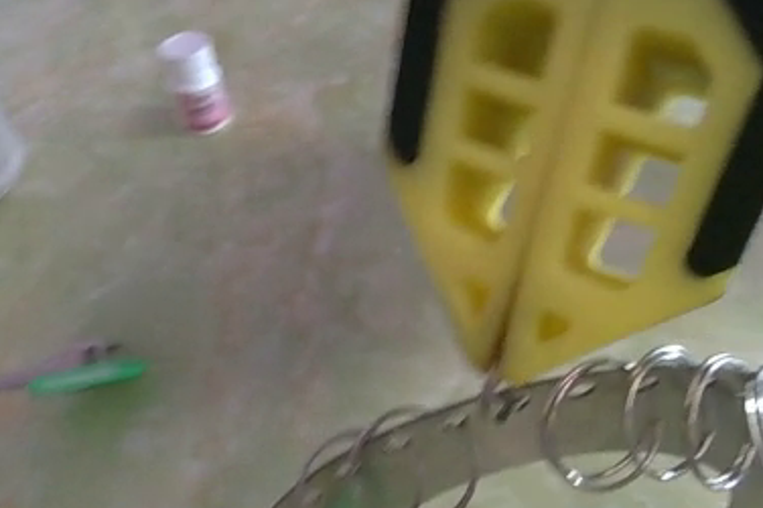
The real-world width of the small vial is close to 2.8 centimeters.
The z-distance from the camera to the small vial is 41.8 centimeters.
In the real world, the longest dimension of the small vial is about 5.6 centimeters.
